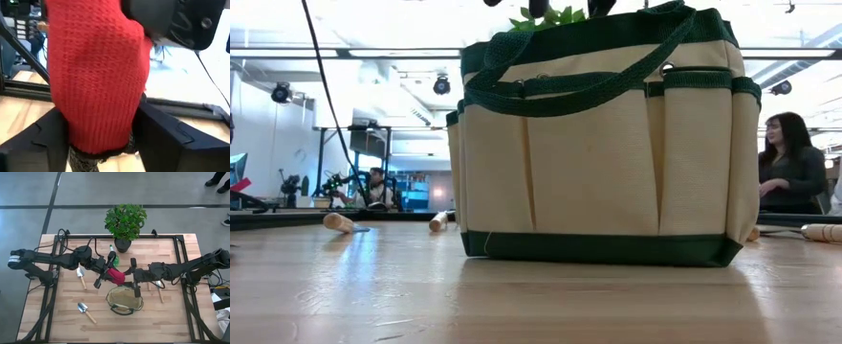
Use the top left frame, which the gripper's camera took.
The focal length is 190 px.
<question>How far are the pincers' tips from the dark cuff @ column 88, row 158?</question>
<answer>1.2 inches</answer>
